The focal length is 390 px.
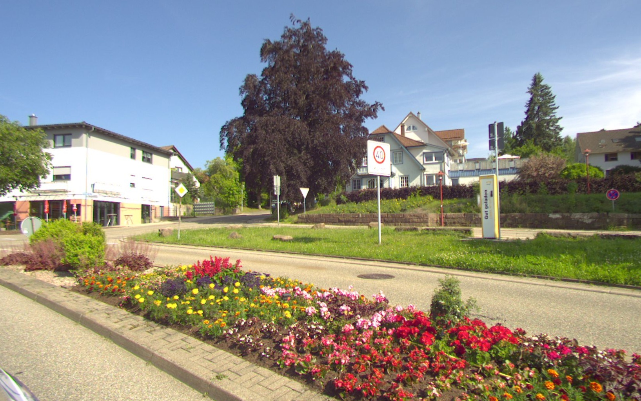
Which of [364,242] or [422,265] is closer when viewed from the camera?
[422,265]

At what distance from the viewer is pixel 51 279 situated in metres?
7.85

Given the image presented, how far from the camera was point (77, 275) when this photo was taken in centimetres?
812

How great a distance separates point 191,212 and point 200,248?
1557 inches

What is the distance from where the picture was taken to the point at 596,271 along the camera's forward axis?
7.37 meters

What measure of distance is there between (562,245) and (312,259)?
660 centimetres

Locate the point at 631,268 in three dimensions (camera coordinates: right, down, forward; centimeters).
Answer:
(575, 123, 707)

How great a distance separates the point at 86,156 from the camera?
116ft

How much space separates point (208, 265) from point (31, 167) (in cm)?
2517

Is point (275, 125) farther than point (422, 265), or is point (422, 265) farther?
point (275, 125)

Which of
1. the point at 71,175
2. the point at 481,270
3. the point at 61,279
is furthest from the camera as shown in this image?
the point at 71,175

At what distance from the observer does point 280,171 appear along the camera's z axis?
30057 mm

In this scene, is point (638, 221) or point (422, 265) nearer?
point (422, 265)

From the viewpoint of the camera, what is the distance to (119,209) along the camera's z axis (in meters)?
39.4

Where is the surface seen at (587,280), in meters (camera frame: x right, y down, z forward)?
(5.04, 1.47, 7.24)

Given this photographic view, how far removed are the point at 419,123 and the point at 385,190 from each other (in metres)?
21.1

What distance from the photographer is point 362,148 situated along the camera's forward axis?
3351 cm

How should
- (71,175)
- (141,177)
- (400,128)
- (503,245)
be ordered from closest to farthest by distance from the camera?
1. (503,245)
2. (71,175)
3. (141,177)
4. (400,128)

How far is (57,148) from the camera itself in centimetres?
3574

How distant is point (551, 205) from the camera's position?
25.4 metres

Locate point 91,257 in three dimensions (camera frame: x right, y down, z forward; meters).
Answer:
(-4.51, 1.09, 7.84)

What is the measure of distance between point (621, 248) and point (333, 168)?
25584 millimetres

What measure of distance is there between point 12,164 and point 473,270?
1285 inches
